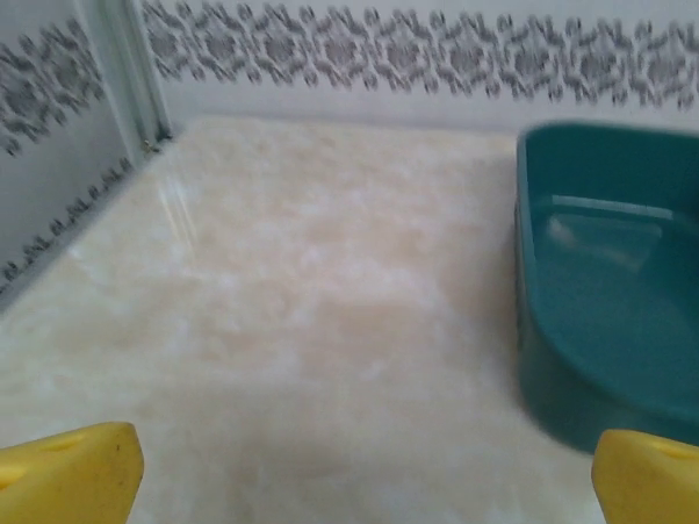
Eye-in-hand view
(1) From this vantage point, how far off is the teal bin at pixel x=626, y=302, in cm? Reply in plain English.
Solution: Roughly 28.3 centimetres from the viewpoint.
(2) Is the teal bin at pixel x=626, y=302 rightward of where the gripper currently is? Return a boolean.
Solution: True
